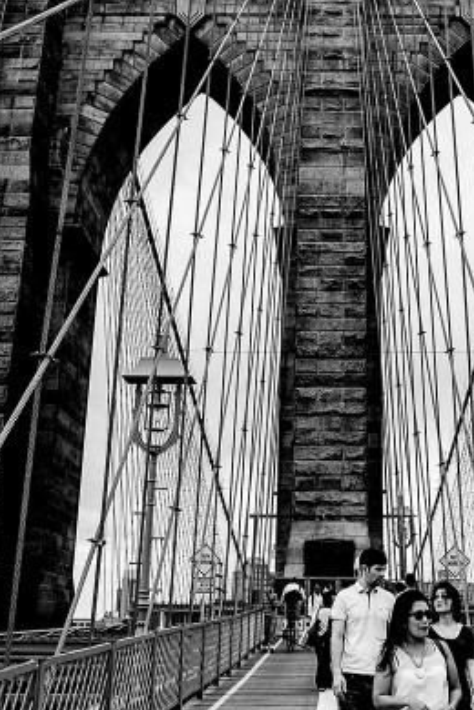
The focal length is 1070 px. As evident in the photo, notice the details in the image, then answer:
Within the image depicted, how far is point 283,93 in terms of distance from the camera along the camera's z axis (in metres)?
16.3

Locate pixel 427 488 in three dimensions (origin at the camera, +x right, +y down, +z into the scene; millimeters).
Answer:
(2234, 1559, 12539)

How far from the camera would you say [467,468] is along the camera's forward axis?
25.8 meters

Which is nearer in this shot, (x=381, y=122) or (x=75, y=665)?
(x=75, y=665)

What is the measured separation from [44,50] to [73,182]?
205 cm

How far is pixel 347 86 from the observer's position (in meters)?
16.1

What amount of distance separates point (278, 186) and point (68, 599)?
272 inches

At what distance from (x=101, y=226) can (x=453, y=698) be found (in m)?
14.1

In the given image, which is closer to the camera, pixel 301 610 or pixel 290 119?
pixel 301 610

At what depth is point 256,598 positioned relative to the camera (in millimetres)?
16852

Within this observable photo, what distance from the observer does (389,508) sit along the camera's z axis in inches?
574

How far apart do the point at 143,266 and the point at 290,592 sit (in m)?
9.64

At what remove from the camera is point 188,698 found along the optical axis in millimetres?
8335

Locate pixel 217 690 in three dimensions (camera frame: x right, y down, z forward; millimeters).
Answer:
(-143, 2767, 9185)

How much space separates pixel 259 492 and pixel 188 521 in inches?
171

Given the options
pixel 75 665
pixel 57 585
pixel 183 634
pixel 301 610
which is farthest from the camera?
pixel 57 585

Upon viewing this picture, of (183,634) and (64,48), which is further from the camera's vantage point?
(64,48)

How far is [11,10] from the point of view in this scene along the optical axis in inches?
617

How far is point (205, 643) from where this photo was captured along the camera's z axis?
8792 millimetres

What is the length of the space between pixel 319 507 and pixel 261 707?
22.0ft

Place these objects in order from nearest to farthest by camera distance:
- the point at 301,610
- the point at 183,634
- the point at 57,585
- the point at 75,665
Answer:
the point at 75,665 < the point at 183,634 < the point at 301,610 < the point at 57,585

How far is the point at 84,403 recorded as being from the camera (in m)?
17.5

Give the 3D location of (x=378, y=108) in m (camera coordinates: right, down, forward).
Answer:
(2.20, -3.86, 16.27)
